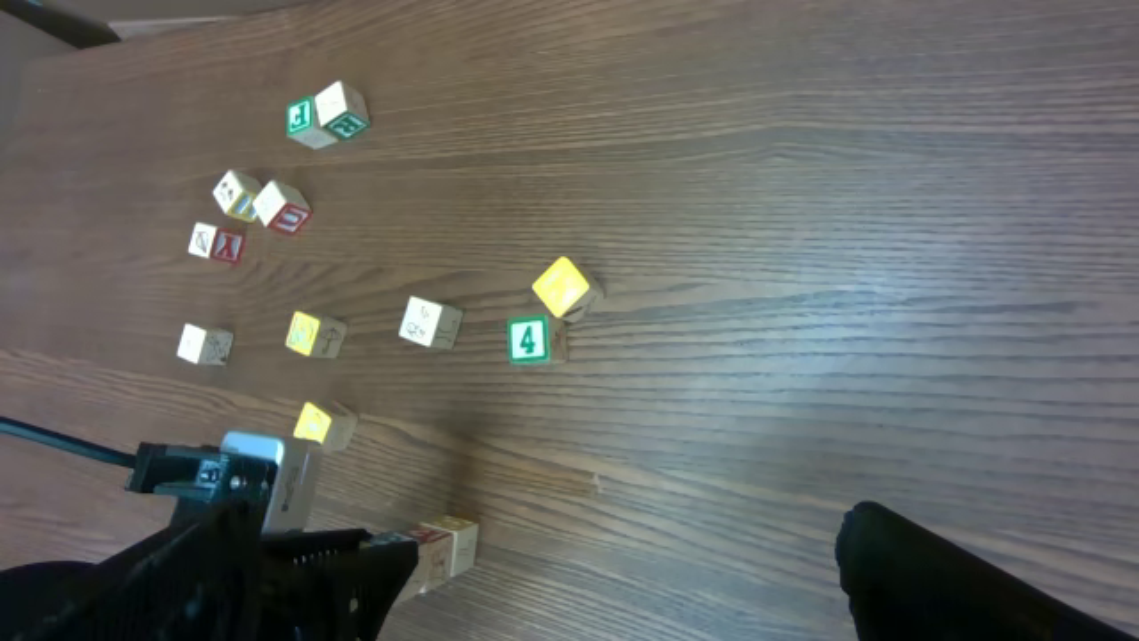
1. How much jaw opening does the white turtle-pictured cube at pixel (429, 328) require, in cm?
Around 3.8 centimetres, I'd say.
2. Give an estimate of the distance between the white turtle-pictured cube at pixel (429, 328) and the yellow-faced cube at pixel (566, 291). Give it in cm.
Straight line: 10.8 centimetres.
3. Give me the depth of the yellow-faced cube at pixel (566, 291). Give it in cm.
36.9 centimetres or so.
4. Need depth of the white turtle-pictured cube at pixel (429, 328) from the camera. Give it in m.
0.410 metres, roughly.
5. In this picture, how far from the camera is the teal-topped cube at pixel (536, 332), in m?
Roughly 0.374 metres from the viewpoint.
